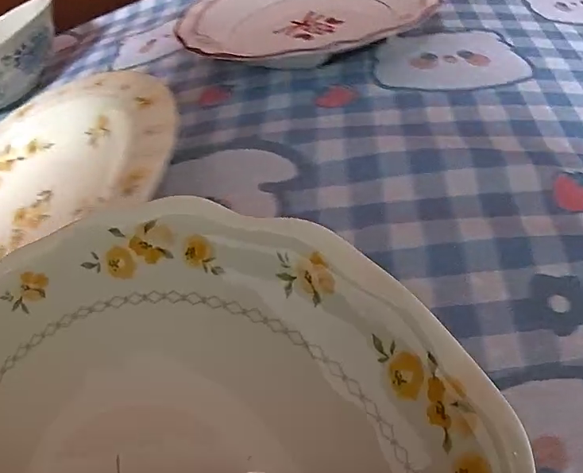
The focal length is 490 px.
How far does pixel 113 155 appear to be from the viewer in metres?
0.253

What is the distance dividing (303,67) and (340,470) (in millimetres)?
253

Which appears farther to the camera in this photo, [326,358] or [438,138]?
[438,138]

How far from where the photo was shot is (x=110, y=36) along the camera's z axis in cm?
42.1

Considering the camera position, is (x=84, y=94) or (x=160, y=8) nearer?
(x=84, y=94)

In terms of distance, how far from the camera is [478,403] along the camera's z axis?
87 millimetres

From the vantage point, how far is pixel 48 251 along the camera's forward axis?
0.139 meters

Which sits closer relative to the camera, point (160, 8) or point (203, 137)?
point (203, 137)

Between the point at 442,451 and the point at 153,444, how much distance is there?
79 mm

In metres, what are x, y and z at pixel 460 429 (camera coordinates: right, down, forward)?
(0.034, 0.039, 0.089)

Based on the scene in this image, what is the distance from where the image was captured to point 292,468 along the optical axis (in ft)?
0.357

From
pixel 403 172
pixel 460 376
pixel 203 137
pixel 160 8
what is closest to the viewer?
pixel 460 376

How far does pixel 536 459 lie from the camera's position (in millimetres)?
134

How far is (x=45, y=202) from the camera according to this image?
26.3 cm

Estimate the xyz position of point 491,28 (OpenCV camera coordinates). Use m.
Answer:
(0.130, -0.157, 0.309)

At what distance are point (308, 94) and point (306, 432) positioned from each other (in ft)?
0.701

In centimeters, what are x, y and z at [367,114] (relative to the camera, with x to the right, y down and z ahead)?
(3.8, -6.7, 25.9)

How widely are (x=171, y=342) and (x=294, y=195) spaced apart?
0.112 m

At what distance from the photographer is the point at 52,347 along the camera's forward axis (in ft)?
0.454

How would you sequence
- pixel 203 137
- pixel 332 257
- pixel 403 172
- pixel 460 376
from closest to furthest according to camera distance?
pixel 460 376 → pixel 332 257 → pixel 403 172 → pixel 203 137

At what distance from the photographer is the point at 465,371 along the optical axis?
92 millimetres

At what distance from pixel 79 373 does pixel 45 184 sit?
6.99 inches

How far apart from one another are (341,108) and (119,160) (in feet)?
0.393
